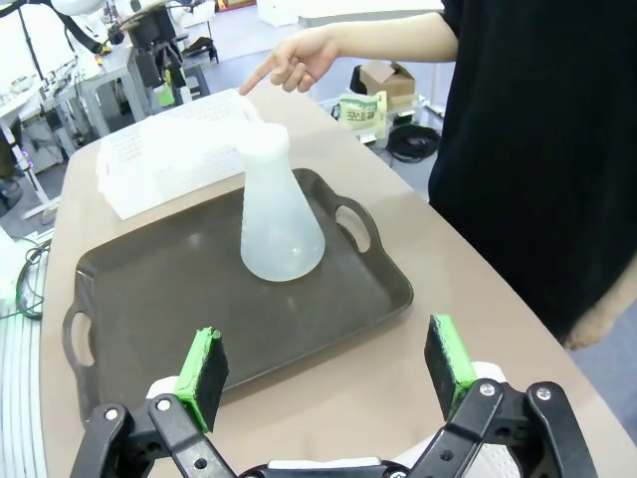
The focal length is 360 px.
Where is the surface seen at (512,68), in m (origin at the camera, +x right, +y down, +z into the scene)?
(0.212, -0.199, 0.325)

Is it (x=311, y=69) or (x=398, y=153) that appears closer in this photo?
(x=311, y=69)

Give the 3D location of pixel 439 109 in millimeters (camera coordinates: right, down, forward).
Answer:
(899, -1049, 2486)

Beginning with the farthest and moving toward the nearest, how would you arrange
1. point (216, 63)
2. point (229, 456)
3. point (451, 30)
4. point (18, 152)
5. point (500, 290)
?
point (216, 63) → point (18, 152) → point (451, 30) → point (500, 290) → point (229, 456)

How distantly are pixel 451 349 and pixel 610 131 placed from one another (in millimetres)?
323

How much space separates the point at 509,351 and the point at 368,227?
21.9 cm

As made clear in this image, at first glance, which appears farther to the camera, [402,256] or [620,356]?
[620,356]

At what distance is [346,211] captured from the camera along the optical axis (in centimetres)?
49.7

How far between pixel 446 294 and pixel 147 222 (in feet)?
1.468

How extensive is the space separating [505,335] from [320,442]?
0.228 meters

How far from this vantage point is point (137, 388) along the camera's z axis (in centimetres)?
34.3

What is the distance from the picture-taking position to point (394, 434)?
0.990 feet

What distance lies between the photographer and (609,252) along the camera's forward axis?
0.322 meters

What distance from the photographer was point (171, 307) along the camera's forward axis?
0.414 meters

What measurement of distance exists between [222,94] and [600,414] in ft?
2.604

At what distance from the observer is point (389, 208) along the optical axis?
0.506m

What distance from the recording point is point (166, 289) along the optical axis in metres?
0.432

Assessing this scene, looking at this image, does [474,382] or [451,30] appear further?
[451,30]

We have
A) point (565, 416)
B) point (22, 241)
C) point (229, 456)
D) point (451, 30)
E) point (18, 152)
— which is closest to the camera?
point (565, 416)

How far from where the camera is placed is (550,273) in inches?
15.70

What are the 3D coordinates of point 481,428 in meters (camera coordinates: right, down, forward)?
(0.038, 0.042, 0.071)

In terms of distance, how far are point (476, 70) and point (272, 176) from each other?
28.7cm

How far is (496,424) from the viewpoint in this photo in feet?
0.268
